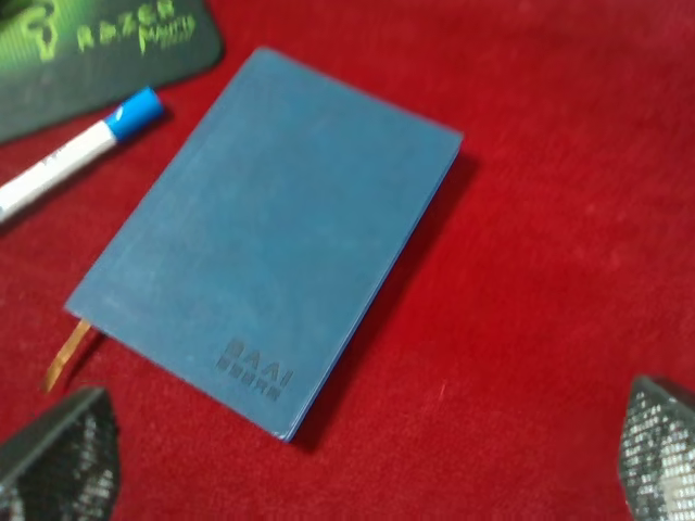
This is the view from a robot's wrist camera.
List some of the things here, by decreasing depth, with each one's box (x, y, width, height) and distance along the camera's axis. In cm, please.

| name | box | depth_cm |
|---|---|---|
| green black mouse pad | [0, 0, 223, 142] | 46.5 |
| blue and white marker | [0, 88, 164, 136] | 43.6 |
| blue notebook | [66, 49, 396, 392] | 38.9 |

